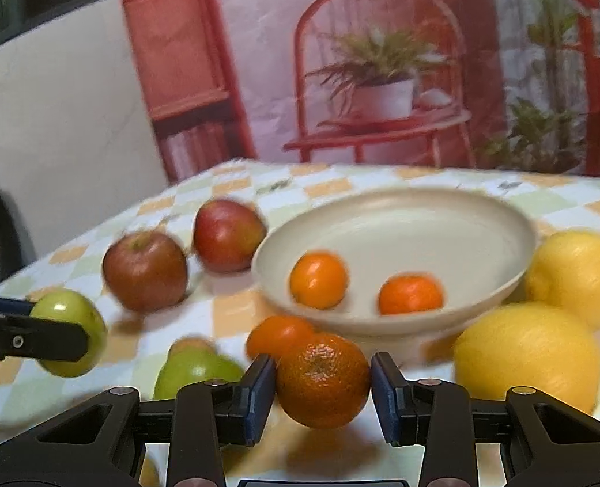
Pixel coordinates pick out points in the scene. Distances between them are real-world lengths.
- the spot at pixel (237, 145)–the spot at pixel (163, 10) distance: 35.6 centimetres
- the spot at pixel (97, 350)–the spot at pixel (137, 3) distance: 85.8 centimetres
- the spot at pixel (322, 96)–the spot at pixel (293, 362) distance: 87.7 centimetres
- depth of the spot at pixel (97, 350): 20.3 centimetres
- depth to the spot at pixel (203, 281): 34.7 centimetres
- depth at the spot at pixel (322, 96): 92.9 centimetres
